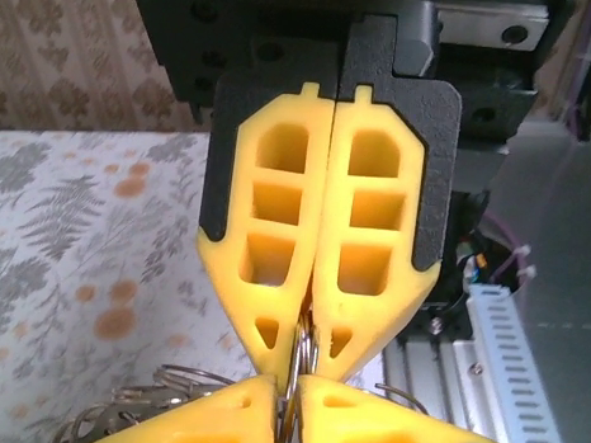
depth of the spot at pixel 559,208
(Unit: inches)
Maybe 23.4 in.
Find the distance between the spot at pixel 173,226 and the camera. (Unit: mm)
I'd say 580 mm.
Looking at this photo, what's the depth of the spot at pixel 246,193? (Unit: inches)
I'd estimate 4.1 in.
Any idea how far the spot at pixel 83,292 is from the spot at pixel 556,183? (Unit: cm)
roughly 57.5 cm
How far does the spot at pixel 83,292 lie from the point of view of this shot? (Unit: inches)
It's 19.9 in away.
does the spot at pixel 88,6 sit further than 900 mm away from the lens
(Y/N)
N.
